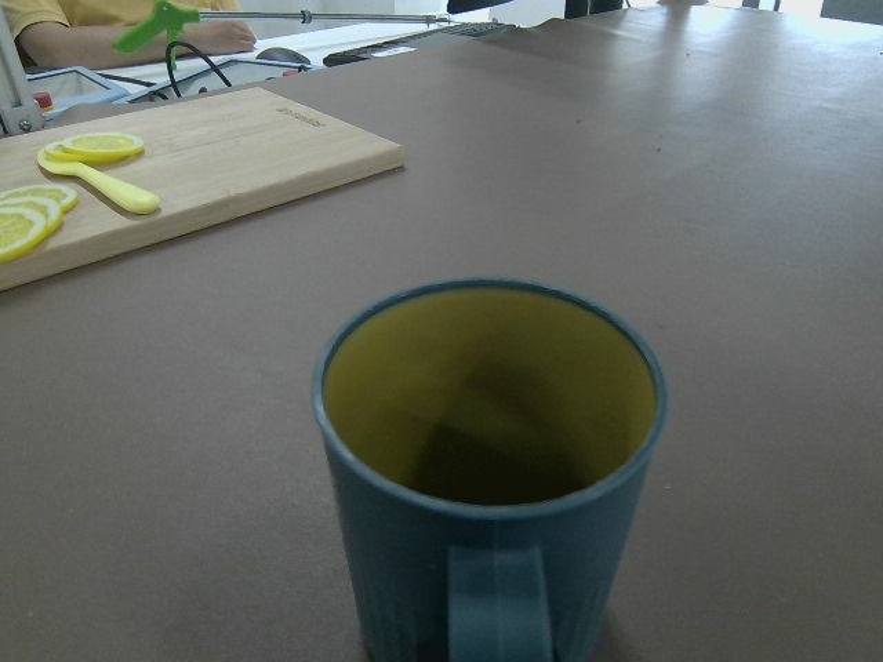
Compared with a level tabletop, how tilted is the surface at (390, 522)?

89 degrees

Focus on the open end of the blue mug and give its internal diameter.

7.4 centimeters

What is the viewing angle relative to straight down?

55 degrees

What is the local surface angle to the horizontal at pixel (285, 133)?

0 degrees

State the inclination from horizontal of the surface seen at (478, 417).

81 degrees

